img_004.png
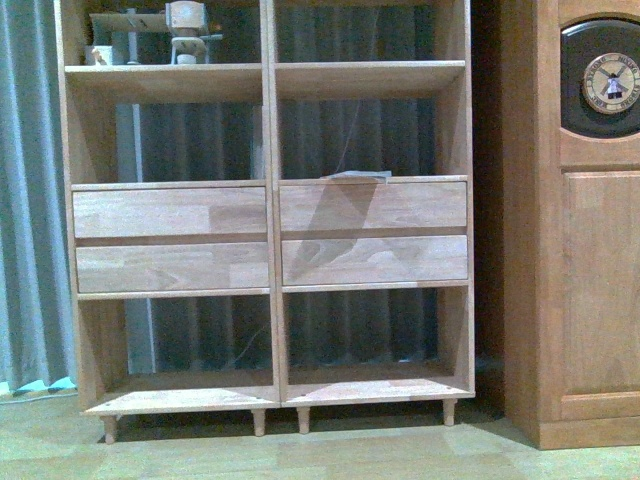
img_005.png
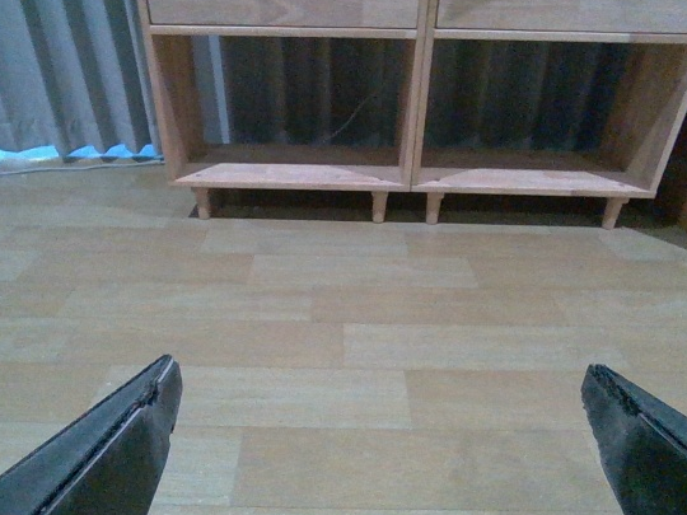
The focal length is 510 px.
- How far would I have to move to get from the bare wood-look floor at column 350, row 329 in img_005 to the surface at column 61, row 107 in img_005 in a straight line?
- ~124.1 cm
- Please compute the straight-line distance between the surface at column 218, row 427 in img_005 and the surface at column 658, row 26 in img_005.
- ~109.3 cm
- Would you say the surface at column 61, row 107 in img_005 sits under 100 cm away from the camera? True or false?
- False
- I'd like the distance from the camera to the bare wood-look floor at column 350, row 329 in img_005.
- ~92.9 cm
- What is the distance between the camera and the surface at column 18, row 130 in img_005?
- ~157.8 cm
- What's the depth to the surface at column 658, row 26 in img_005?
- ~100.4 cm
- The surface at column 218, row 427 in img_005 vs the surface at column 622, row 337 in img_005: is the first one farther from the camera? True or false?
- False
